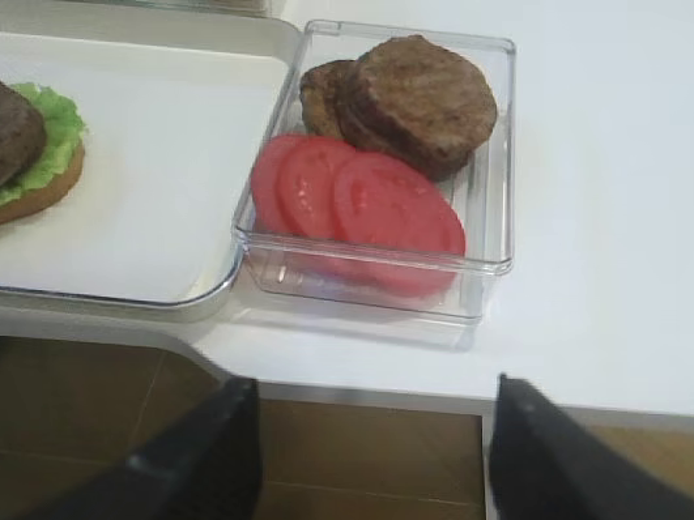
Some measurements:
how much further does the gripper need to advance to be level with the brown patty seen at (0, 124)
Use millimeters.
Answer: Still 251 millimeters.
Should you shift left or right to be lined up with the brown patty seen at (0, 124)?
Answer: Left, I think.
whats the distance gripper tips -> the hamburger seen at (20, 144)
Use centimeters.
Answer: Around 31.1 centimeters to the hamburger seen at (20, 144).
